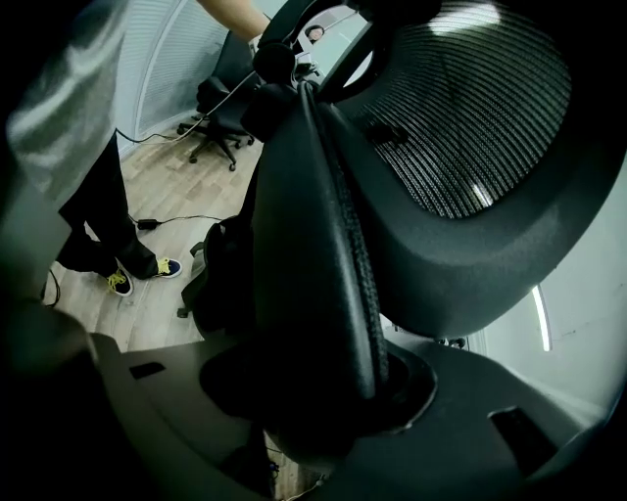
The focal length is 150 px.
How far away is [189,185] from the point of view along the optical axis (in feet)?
2.821

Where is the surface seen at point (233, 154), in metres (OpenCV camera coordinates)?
(-0.826, -0.980, 1.248)

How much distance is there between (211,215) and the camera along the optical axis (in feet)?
3.110

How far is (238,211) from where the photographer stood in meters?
1.141

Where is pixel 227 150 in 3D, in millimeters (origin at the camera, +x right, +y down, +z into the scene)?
(-805, -926, 1105)

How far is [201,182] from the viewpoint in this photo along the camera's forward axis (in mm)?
937

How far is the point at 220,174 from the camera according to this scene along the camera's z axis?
1.089 metres

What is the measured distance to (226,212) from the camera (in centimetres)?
105.4

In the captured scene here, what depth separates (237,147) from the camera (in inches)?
51.23

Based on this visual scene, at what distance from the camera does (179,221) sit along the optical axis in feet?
2.518

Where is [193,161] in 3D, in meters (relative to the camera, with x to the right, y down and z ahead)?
(-0.992, -0.722, 0.905)

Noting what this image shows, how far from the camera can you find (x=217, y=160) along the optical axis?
3.547 feet
